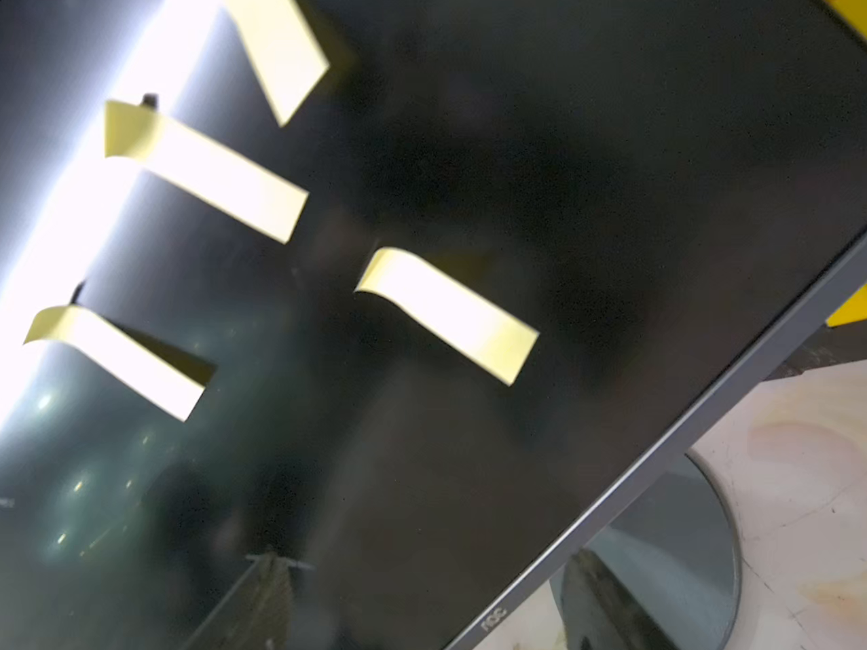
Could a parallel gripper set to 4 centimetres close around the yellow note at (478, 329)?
Yes.

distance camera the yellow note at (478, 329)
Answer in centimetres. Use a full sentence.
From the viewpoint of this photo, the yellow note at (478, 329) is 16.5 centimetres away.

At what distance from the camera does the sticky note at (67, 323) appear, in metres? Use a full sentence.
Relative to the camera, the sticky note at (67, 323) sits at a depth of 0.190 metres.

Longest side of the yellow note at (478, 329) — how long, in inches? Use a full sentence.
Measured end to end, the yellow note at (478, 329) is approximately 2.8 inches.

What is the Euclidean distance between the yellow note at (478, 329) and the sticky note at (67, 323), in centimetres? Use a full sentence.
The 3D distance between the yellow note at (478, 329) and the sticky note at (67, 323) comes to 17.0 centimetres.

